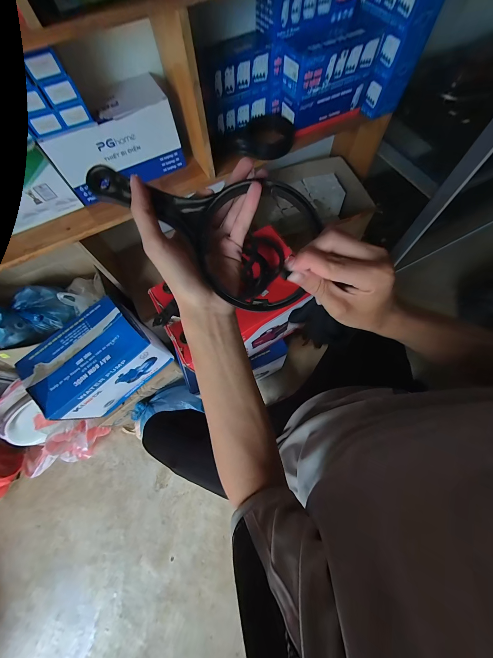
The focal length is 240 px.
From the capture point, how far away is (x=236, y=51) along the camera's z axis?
564 mm

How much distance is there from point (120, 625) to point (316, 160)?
71.42 inches

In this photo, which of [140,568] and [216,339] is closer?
[216,339]

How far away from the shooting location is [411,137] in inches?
32.43

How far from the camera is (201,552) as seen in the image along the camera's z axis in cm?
88.5

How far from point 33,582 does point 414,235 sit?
184.5 cm

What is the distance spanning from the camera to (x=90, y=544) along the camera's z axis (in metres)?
0.908

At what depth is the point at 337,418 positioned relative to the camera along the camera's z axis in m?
0.424

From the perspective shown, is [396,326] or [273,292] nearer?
[396,326]

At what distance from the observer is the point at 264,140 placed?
67.5 centimetres

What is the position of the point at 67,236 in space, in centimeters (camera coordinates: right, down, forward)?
(-44.0, -22.6, 59.5)

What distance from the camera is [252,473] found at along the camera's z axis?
26.1cm

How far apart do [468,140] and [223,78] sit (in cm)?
83.2

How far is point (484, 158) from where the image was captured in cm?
63.6

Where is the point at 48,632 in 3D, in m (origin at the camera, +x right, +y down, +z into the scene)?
(-0.675, 1.034, 0.827)

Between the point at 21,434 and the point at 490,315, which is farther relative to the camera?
the point at 490,315

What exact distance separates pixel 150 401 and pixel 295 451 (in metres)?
0.690

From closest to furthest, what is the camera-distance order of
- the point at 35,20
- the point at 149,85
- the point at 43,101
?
the point at 35,20, the point at 43,101, the point at 149,85

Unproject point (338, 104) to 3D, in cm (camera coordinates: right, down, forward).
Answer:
(25.1, -60.9, 65.7)

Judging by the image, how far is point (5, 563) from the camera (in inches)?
35.83

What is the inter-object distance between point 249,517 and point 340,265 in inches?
9.93

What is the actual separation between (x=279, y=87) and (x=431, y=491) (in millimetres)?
877

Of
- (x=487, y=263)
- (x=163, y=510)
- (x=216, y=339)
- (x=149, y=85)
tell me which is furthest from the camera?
(x=487, y=263)
